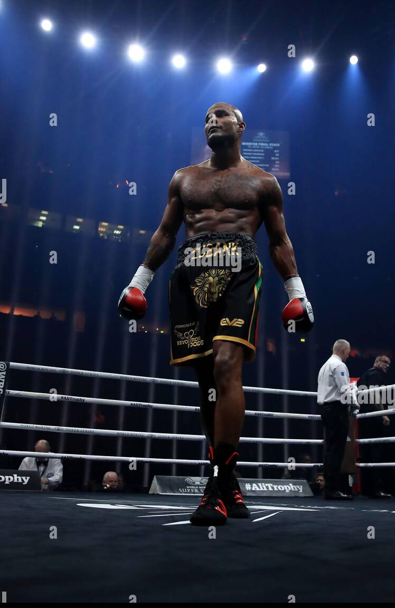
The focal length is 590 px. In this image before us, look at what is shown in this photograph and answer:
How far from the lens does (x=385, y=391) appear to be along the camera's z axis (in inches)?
172

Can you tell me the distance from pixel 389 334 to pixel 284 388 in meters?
2.41

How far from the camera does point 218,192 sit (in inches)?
89.4

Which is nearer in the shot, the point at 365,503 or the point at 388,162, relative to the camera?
the point at 365,503

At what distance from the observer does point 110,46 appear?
1025 centimetres

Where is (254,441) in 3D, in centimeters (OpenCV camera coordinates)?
(41, 99, 433)

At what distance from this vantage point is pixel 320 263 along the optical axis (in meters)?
12.2

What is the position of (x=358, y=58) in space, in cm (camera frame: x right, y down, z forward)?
(288, -439, 1034)

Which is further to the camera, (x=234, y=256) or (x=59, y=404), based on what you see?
(x=59, y=404)

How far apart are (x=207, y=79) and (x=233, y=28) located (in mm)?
1253

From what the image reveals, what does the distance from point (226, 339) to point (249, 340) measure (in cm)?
9

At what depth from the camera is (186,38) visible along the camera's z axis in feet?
33.3

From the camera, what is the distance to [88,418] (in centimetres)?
1003

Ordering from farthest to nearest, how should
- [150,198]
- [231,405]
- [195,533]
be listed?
[150,198] → [231,405] → [195,533]

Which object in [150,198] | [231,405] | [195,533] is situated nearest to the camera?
[195,533]

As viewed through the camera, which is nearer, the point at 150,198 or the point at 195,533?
the point at 195,533

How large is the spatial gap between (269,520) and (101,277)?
10284 millimetres

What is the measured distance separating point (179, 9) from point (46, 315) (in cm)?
589

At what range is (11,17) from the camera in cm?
947

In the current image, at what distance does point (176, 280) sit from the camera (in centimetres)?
220

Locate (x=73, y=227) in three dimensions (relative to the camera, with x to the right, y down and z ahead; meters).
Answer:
(-2.50, -1.55, 11.94)

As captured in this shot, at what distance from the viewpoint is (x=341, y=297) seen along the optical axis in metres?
12.4

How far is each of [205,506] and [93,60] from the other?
10029mm
